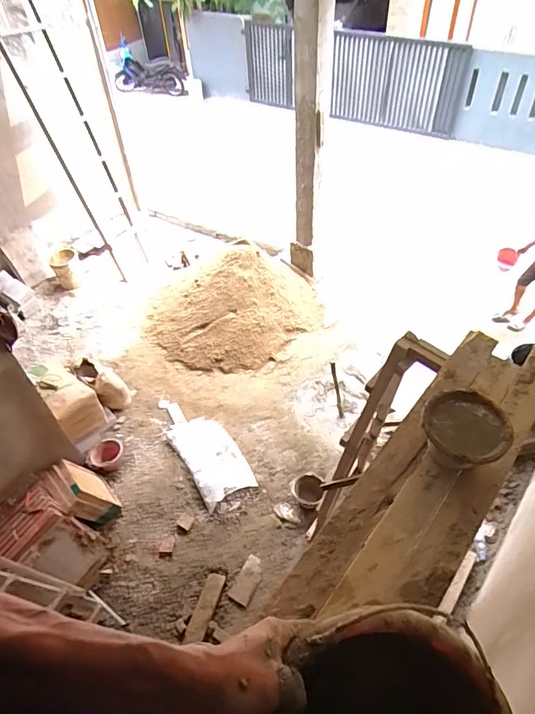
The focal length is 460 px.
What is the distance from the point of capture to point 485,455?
1.298 metres

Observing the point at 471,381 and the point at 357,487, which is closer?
the point at 357,487

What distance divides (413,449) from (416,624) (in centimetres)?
111.4

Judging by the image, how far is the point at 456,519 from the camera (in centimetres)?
131.5

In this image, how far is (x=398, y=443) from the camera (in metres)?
1.492

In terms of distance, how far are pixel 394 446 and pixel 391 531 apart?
0.276 metres

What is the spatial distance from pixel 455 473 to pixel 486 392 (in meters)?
0.372

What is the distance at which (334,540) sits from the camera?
4.291 feet

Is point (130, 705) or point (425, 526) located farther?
point (425, 526)

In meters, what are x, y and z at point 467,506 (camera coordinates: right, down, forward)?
(0.583, 0.436, 1.329)

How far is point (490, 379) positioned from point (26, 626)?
1.631m

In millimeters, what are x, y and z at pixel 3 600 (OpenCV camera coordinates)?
(-208, 191, 358)

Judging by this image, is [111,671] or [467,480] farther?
[467,480]

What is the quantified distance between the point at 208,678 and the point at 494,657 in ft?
6.211

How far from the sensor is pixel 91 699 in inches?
13.35

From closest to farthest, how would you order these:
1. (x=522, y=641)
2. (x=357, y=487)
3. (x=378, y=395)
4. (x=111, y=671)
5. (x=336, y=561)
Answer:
(x=111, y=671), (x=336, y=561), (x=357, y=487), (x=522, y=641), (x=378, y=395)

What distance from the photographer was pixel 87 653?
0.340 meters

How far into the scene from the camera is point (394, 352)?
1.899 metres

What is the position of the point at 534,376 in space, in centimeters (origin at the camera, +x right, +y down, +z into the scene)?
(98.2, 7.3, 167.4)

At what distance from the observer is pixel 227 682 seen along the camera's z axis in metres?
0.339

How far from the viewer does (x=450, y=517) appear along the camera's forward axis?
1330 millimetres

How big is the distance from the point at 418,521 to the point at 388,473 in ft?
0.543

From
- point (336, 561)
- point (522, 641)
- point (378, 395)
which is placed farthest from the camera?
point (378, 395)
